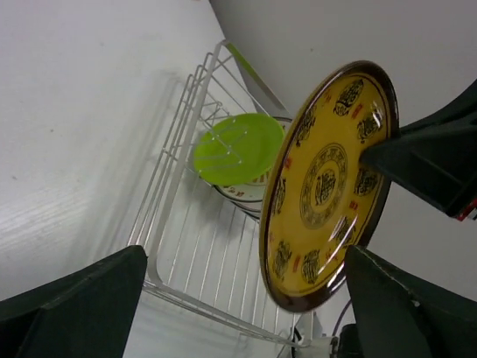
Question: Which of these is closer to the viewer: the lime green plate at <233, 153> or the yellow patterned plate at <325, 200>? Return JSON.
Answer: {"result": "yellow patterned plate"}

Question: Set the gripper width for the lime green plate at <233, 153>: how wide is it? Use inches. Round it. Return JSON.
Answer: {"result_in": 6}

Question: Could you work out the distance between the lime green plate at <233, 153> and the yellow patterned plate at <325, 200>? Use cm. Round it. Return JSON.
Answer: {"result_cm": 32}

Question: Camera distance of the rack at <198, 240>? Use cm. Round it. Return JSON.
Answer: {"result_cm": 52}

